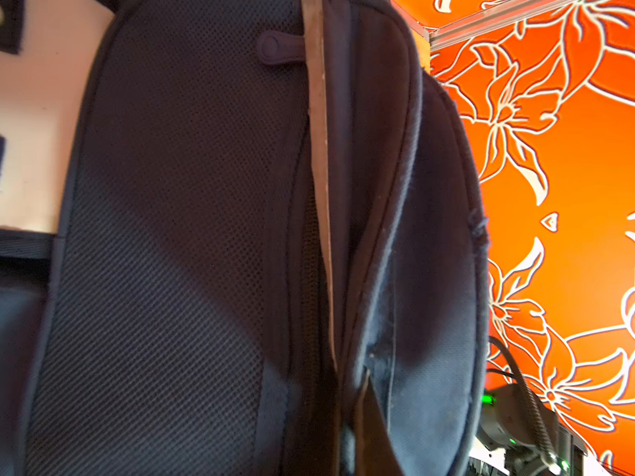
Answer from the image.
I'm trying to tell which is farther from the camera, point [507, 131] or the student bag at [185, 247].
point [507, 131]
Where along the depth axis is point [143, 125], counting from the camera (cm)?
11.6
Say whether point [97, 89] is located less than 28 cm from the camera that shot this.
Yes
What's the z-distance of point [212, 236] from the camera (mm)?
109
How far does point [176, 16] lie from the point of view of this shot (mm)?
115
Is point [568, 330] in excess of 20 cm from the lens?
Yes
